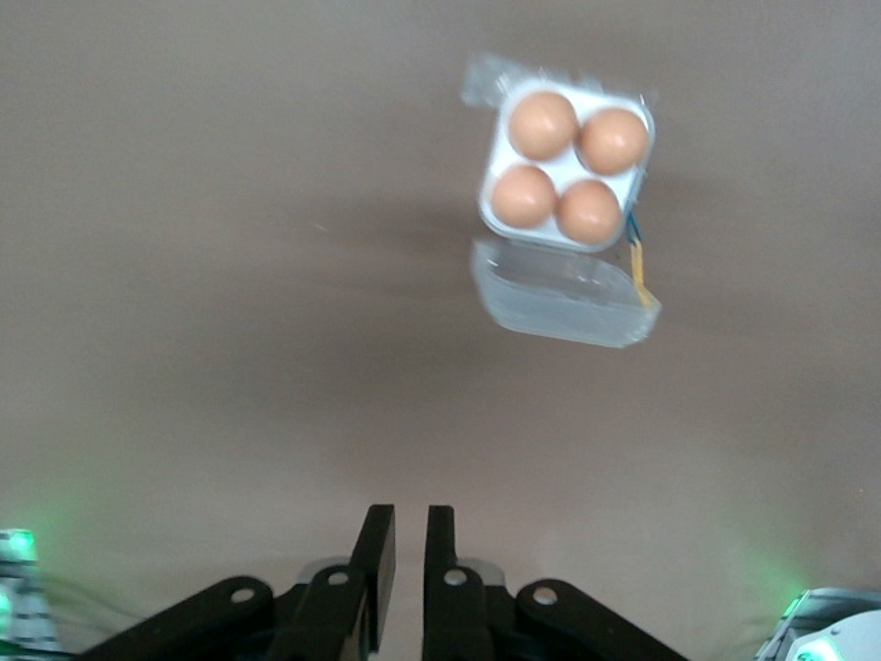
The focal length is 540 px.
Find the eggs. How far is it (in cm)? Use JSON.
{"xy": [544, 123], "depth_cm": 32.0}
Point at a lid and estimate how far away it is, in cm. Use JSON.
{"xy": [563, 296], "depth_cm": 42.1}
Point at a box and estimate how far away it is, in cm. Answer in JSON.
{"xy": [486, 192], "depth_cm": 37.0}
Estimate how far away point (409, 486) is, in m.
0.512
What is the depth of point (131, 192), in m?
0.376
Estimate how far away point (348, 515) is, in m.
0.523
